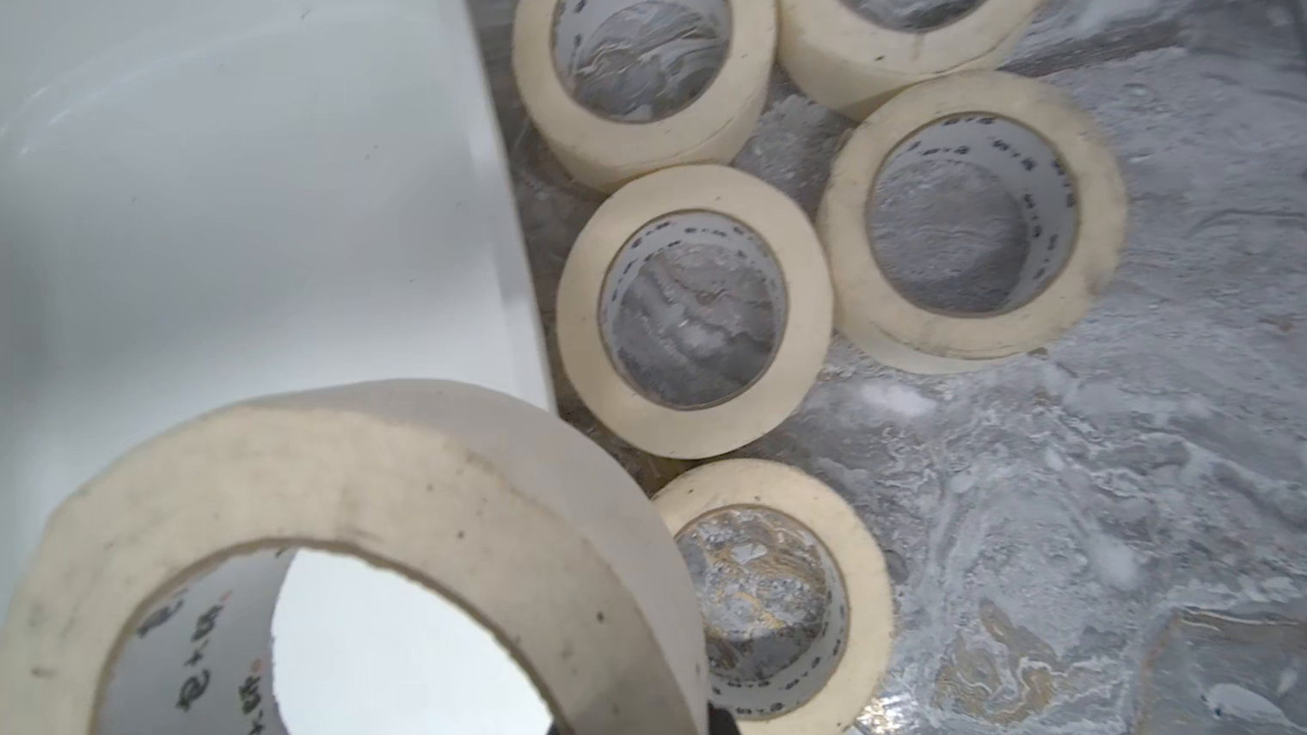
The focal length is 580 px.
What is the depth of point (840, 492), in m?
0.270
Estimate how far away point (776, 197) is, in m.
0.246
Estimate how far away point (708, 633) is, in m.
0.273
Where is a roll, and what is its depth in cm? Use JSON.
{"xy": [648, 6], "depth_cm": 29.3}
